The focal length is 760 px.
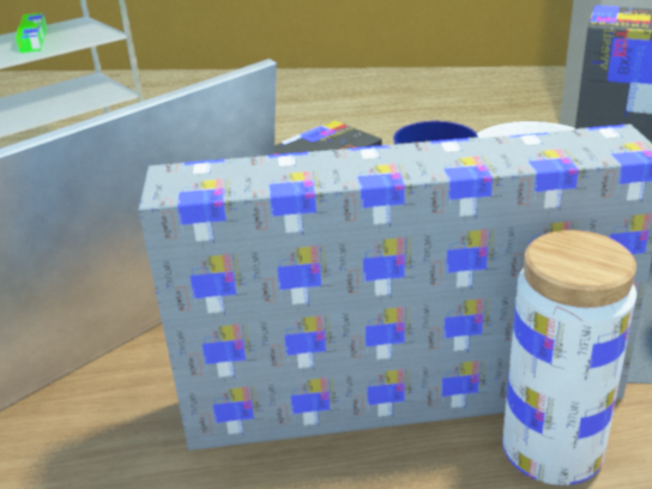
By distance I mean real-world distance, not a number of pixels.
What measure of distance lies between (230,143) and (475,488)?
30.5 cm

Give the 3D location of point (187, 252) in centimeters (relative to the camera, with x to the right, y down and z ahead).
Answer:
(-7.8, 0.4, 43.3)

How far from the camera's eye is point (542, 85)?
2.706 m

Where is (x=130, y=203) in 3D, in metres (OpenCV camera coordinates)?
(-0.139, -0.029, 0.546)

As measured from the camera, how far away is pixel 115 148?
0.514 meters

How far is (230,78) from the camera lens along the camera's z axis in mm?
555

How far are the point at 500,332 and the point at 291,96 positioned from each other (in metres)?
2.333

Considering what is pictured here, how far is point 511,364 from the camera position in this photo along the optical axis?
458 millimetres

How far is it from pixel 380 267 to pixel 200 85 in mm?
196

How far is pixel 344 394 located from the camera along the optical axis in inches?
19.76

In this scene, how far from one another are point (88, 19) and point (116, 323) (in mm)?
1607

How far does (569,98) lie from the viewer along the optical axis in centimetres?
229.8

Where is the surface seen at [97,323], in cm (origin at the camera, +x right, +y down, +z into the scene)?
(-17.2, 5.9, 58.3)

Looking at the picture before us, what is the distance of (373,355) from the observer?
1.597 feet

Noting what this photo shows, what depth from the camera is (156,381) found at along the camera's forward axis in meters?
0.576

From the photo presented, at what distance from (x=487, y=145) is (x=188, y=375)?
23.3cm

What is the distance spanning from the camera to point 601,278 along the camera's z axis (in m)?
0.396
